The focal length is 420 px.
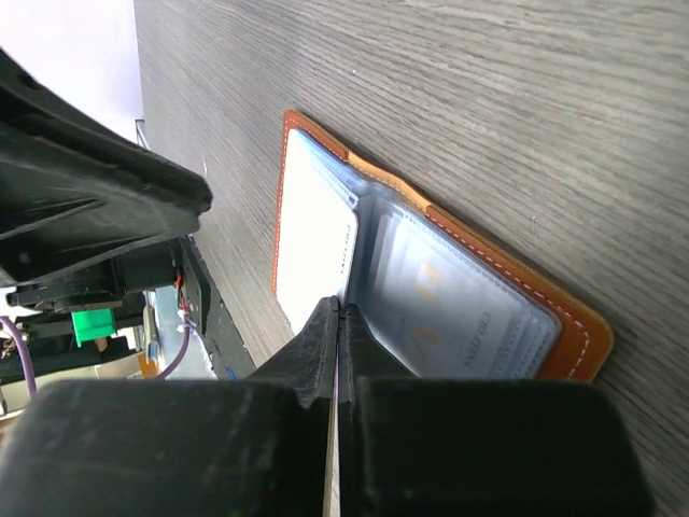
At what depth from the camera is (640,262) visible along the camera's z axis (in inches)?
3.11

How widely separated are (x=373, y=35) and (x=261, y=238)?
0.149 metres

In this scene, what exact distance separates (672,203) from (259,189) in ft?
0.668

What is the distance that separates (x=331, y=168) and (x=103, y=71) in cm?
59.7

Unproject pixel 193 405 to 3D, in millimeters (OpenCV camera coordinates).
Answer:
(-12, 12, 33)

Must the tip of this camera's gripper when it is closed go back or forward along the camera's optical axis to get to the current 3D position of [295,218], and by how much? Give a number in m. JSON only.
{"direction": "forward", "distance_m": 0.037}

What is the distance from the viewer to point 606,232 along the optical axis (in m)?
0.083

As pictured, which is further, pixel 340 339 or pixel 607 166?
pixel 340 339

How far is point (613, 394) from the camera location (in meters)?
0.087

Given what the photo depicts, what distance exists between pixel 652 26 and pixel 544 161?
1.14 inches

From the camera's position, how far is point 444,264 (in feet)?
0.383

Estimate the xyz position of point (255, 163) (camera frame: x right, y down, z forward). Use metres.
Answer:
(-0.052, -0.055, 0.244)

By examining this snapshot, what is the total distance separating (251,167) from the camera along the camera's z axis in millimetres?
250

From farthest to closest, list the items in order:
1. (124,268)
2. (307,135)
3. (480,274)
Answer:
(124,268), (307,135), (480,274)

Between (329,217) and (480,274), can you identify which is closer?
(480,274)

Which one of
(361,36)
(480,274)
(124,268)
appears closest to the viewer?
(480,274)

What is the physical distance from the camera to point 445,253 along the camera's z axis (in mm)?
116

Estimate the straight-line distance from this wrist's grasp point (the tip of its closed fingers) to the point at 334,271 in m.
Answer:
0.014

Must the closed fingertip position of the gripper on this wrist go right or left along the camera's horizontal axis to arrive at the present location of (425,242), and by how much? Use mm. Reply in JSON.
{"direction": "right", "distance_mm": 26}

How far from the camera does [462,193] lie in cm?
11.4

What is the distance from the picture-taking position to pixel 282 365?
0.086 meters

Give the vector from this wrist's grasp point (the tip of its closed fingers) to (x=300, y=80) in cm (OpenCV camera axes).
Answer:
(-1.7, -9.5, 3.2)

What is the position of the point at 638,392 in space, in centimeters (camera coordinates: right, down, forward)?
(5.8, 2.7, 8.3)

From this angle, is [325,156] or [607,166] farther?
[325,156]

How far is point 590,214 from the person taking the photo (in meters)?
0.086

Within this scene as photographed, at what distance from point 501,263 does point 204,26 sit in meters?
0.277
